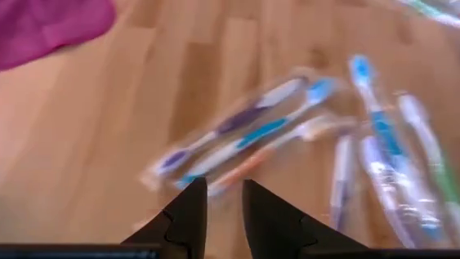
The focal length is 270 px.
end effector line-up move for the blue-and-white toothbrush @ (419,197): 0.169 m right / 0.055 m down
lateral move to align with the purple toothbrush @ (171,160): 0.036 m left
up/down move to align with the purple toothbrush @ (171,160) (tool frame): 0.035 m down
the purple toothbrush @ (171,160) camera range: 0.238 m
